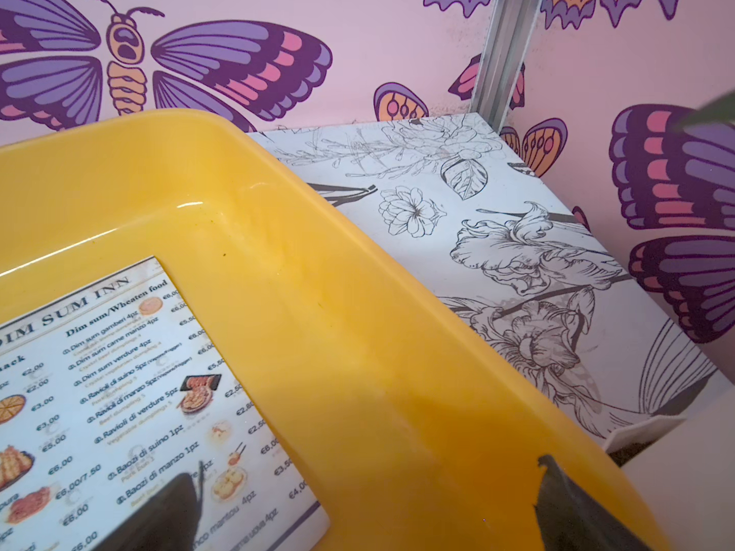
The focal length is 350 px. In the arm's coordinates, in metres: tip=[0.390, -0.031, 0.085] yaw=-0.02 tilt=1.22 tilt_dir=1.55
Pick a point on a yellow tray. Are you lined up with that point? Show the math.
Yellow tray: pixel (363, 312)
Where the gripper would land if it went straight down: (364, 545)
Gap right in the picture ≈ -0.003 m
Gap up in the picture ≈ 0.092 m
Picture right, in the arm's axes = (cos(yaw), sin(yaw)) = (cos(-0.02), sin(-0.02)) = (1.000, -0.020)
Picture up, in the arm's axes = (-sin(yaw), cos(yaw)) = (0.020, 1.000)
Move = gap right × picture right + gap up × picture up = -0.003 × (1.000, -0.020) + 0.092 × (0.020, 1.000) = (-0.001, 0.092) m
Goal = tip + move = (0.390, -0.031) + (-0.001, 0.092) = (0.389, 0.061) m
Length of the move = √((-0.001)² + 0.092²) = 0.092 m
Lined up (within 0.02 m)? 0.092 ≥ 0.02, so no
